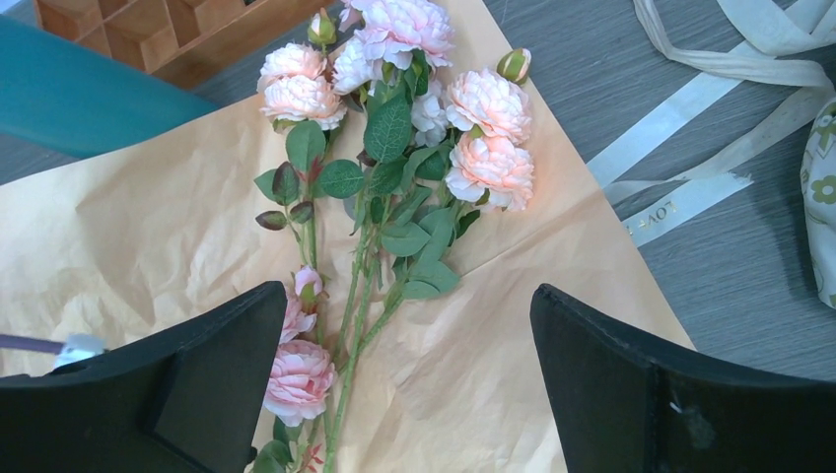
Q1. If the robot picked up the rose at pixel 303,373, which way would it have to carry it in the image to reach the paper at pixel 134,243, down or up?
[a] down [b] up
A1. [b]

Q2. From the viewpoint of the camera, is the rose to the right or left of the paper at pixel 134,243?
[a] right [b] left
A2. [a]

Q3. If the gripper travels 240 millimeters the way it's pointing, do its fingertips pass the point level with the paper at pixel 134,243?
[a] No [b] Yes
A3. [b]

